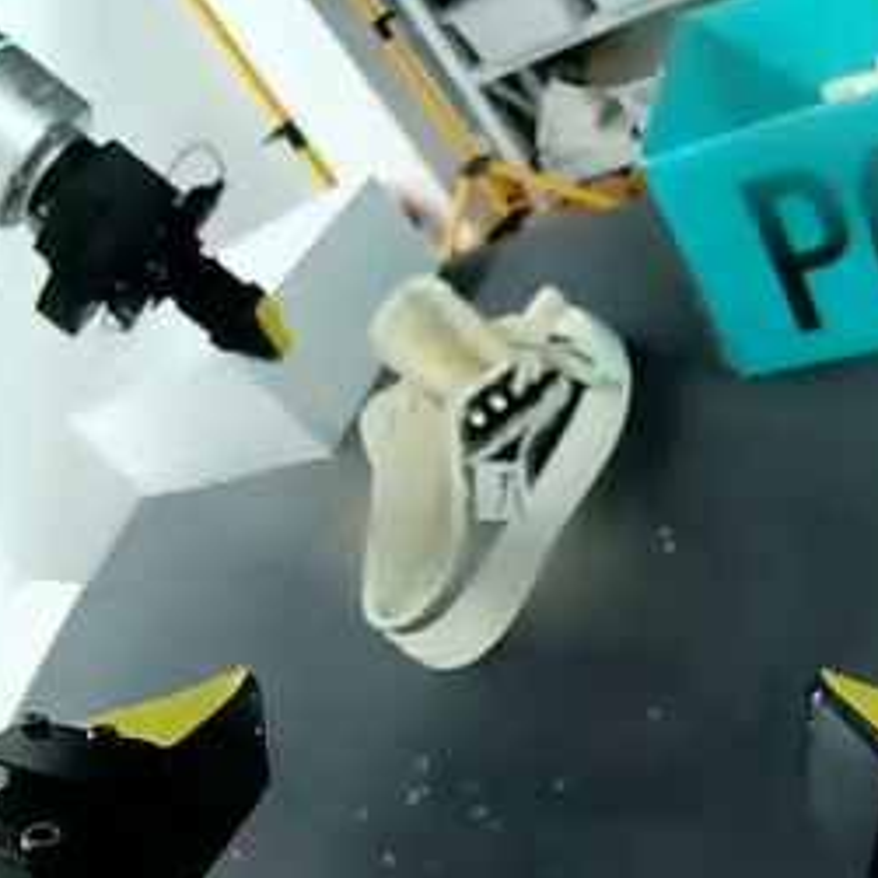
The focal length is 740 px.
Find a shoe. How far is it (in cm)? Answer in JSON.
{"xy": [484, 459], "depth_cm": 41.2}
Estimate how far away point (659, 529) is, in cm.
39.7
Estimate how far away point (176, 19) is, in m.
1.859
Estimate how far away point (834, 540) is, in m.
0.334
